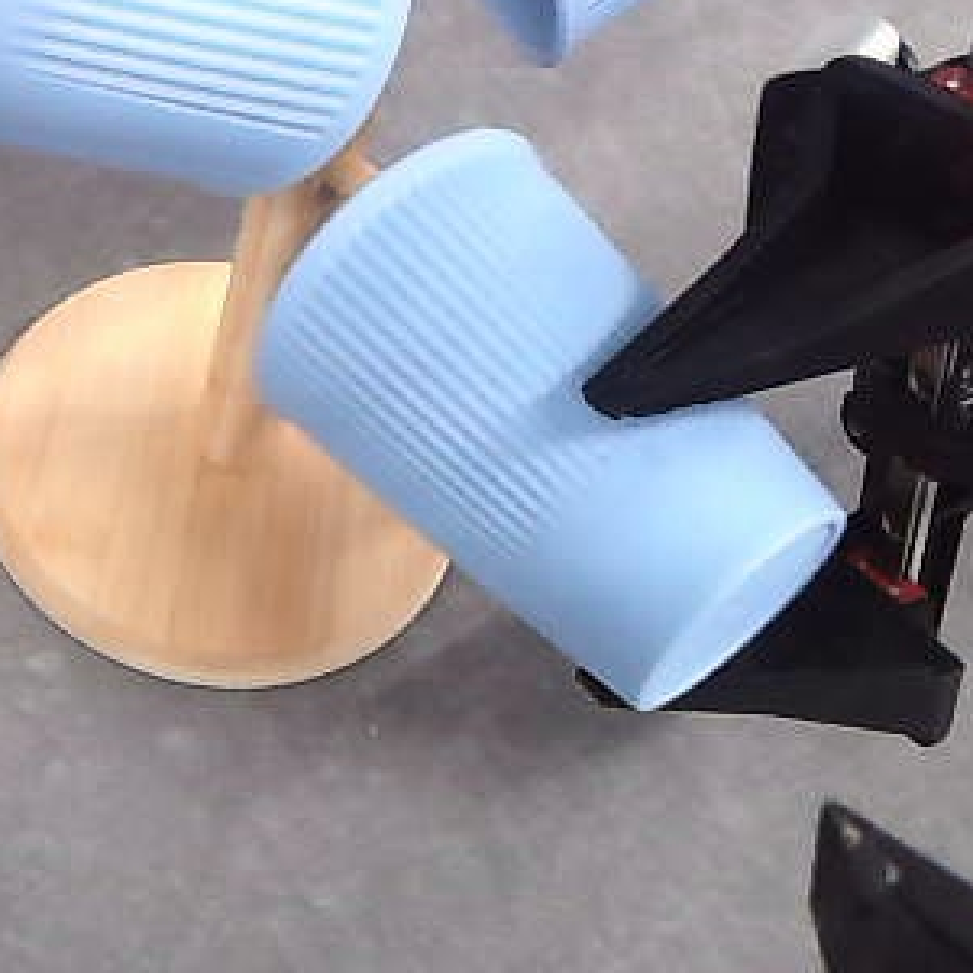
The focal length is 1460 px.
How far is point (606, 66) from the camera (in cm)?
60.5
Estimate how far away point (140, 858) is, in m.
0.392
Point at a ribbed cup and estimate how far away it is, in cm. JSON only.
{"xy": [447, 315], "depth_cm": 28.3}
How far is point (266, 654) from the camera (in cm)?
42.1
